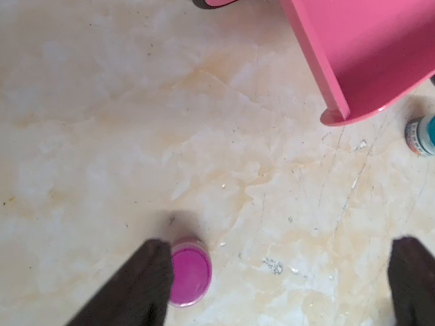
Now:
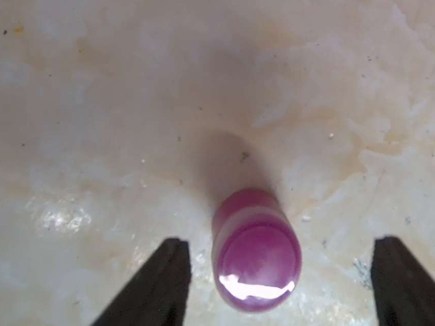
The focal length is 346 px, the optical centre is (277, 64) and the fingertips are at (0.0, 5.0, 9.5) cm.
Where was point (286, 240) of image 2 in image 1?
[204, 264]
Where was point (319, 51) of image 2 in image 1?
[201, 138]
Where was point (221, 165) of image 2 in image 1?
[158, 232]
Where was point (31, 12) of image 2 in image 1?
[17, 185]
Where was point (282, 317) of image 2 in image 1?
[225, 314]
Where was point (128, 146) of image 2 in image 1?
[96, 243]
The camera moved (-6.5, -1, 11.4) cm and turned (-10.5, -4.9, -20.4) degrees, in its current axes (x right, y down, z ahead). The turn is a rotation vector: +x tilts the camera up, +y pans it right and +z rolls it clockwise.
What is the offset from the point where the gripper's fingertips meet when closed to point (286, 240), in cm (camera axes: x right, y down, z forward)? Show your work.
In image 1: (204, 264)
Lens distortion: small
Corrected for the turn = (204, 264) rotated by (10.5, 4.9, 20.4) degrees = (190, 156)
Parallax in x = 190 − 286 = -96 px
Pixels from centre = 190 − 277 = -87 px
Depth = (focal length × move right − pixels from centre × move ahead) / parallax = (346 × (-6.5) − (-87) × 11.4) / (-96) = (-2249 − (-991.8)) / (-96) = -1257.2 / (-96) = 13.1 cm
Right of the camera ≈ 0.3 cm
Down from the camera ≈ 6.3 cm
Offset = (right, down, depth) − fingertips = (0.3, 6.3, 13.1) − (0.0, 5.0, 9.5) = (0.3, 1.3, 3.6) cm
If I closed now, would that point be between the fingertips? no
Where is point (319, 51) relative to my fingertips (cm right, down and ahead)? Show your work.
In image 1: (201, 138)
Lens distortion: small
Corrected for the turn = (201, 138) rotated by (10.5, 4.9, 20.4) degrees = (223, 49)
Parallax in x = 223 − 319 = -96 px
Pixels from centre = 223 − 277 = -54 px
Depth = (focal length × move right − pixels from centre × move ahead) / parallax = (346 × (-6.5) − (-54) × 11.4) / (-96) = (-2249 − (-615.6)) / (-96) = -1633.4 / (-96) = 17.0 cm
Right of the camera = (x − centre x) × depth / focal length = (319 − 277) × 17.0 / 346 = 2.1 cm
Down from the camera = (y − centre y) × depth / focal length = (51 − 64) × 17.0 / 346 = -0.6 cm
Offset = (right, down, depth) − fingertips = (2.1, -0.6, 17.0) − (0.0, 5.0, 9.5) = (2.1, -5.6, 7.5) cm
If I closed now, would that point be between the fingertips? no
